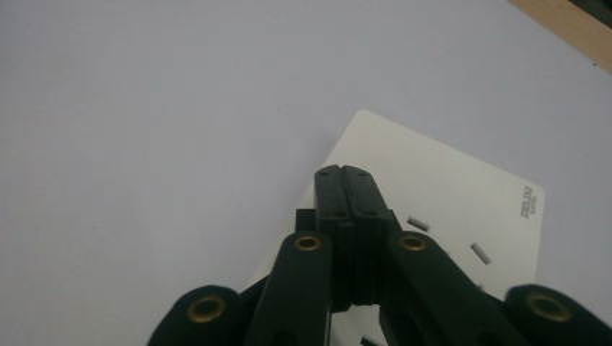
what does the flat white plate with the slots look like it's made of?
Smooth white plastic

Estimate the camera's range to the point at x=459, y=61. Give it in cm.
20.9 centimetres.

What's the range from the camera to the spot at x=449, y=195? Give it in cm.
12.6 centimetres.

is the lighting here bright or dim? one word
Dim

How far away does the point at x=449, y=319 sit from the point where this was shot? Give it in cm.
4.9 centimetres.

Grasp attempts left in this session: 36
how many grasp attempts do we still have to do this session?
36 grasp attempts

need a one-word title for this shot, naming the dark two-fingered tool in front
Gripper

